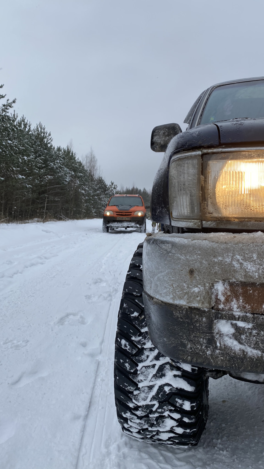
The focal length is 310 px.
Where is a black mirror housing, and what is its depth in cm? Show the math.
Position in the image: (163, 136)
Opposite edges: (151, 148), (178, 124)
Span in pixels = √((178 − 151)² + (148 − 124)²) = 36 px
Real span ≈ 17.3 cm
Distance from the camera = focal length × real span / span in pixels = 310 × 17.3 / 36 = 149.0 cm
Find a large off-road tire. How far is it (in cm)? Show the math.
Position in the image: (154, 378)
Opposite edges: (134, 252), (178, 445)
Span in pixels = √((178 − 134)² + (445 − 252)²) = 198 px
Real span ≈ 78.9 cm
Distance from the camera = focal length × real span / span in pixels = 310 × 78.9 / 198 = 123.5 cm
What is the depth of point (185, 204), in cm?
113.2
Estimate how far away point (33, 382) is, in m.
1.507
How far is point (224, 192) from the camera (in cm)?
110.3
